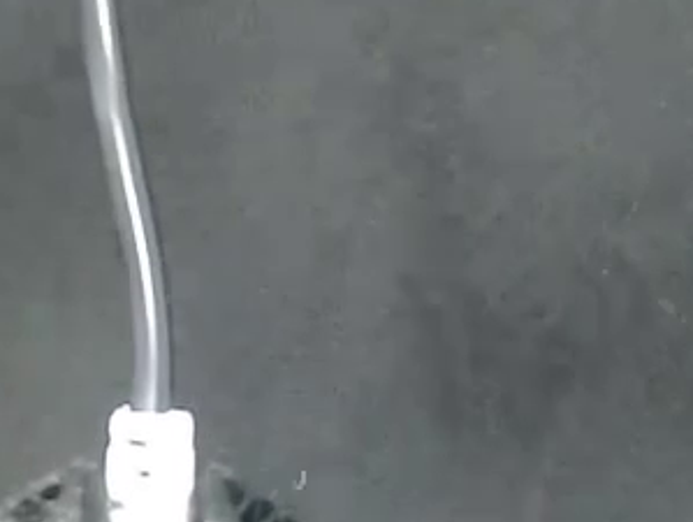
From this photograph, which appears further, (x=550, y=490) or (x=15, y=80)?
(x=550, y=490)

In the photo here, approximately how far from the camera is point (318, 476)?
0.21 m

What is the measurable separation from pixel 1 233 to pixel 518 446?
0.351 feet

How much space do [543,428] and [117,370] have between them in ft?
0.27

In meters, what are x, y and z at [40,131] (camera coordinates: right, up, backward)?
(-0.055, 0.024, -0.187)

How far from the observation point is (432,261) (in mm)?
199

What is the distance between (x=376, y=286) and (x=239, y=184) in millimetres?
32

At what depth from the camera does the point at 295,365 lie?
201 mm

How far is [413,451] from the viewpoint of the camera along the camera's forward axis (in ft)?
0.68

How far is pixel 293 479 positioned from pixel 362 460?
0.046ft

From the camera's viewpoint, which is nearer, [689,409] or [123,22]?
[123,22]

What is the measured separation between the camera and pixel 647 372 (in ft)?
0.68

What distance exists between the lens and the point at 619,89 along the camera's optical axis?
7.70 inches

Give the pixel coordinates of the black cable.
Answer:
(121,170)

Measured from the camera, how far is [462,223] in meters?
0.20

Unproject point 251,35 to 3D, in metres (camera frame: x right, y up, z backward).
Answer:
(-0.017, 0.039, -0.188)

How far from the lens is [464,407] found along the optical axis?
0.675 ft
